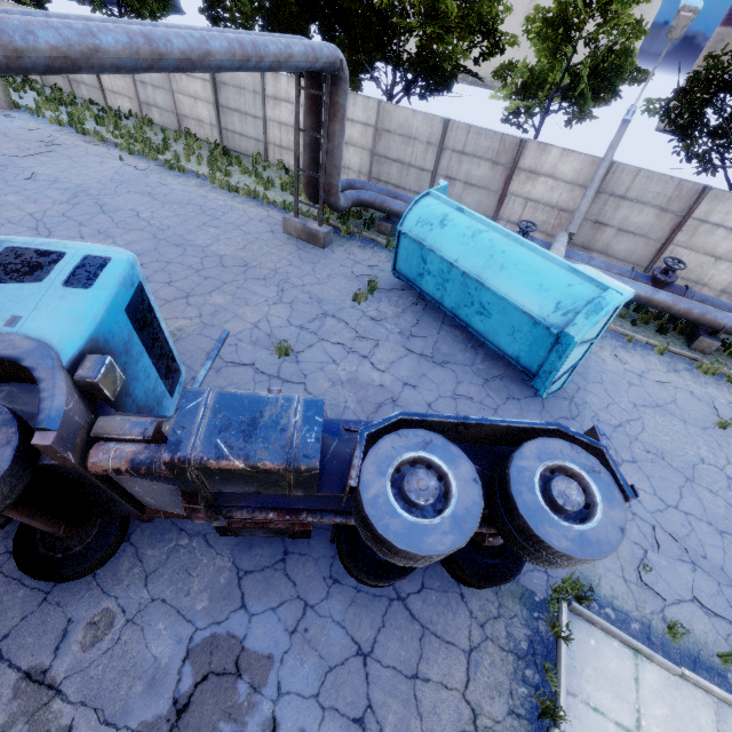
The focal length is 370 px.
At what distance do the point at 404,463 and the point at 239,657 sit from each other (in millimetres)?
3364

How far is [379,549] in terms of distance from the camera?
3607mm

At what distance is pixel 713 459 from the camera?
8195 mm

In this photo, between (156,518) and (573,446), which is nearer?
(573,446)

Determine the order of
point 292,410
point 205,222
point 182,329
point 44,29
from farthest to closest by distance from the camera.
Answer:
point 205,222 → point 182,329 → point 44,29 → point 292,410

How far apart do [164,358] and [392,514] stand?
5686 mm

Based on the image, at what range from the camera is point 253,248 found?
39.5 feet

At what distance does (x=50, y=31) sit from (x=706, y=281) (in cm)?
1783

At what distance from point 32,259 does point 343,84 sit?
9.11 meters

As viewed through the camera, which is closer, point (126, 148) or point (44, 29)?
point (44, 29)

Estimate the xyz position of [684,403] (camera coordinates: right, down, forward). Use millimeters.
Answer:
(8248, 962, 9477)

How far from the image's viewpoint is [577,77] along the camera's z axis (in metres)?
15.3

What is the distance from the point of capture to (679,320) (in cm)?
1259

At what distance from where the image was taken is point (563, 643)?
16.7ft

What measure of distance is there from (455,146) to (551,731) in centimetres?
1597

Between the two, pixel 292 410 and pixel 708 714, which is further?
pixel 708 714

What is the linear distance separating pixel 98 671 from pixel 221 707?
1.52 m

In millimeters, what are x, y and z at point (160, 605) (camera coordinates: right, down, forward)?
(-2728, 3184, 4863)

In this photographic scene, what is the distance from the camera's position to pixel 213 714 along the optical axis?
4207 mm

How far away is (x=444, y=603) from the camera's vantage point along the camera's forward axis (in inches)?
211

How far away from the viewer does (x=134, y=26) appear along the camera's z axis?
18.3ft

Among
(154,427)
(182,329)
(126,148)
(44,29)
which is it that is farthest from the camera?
(126,148)

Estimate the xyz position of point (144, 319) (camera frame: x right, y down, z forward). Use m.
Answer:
(-3.73, -0.78, 6.17)
